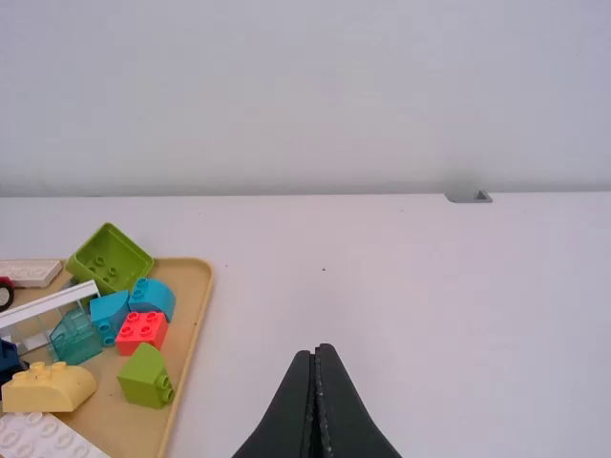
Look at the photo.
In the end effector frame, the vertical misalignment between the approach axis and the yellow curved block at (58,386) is 14 centimetres down.
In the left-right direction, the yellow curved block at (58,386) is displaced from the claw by 18 centimetres left.
